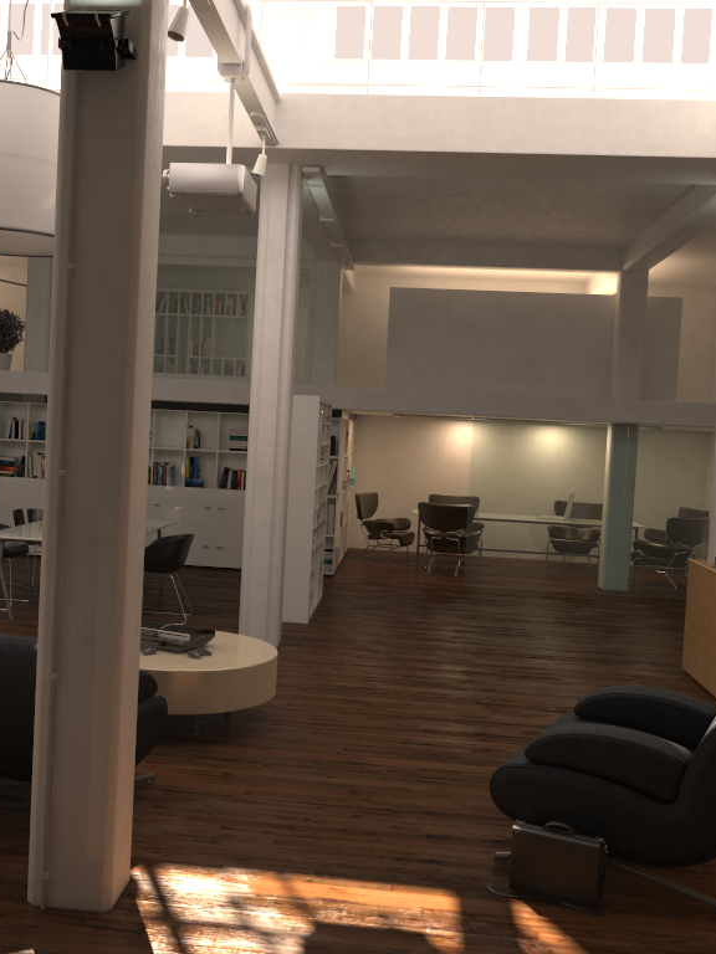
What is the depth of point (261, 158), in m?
10.053
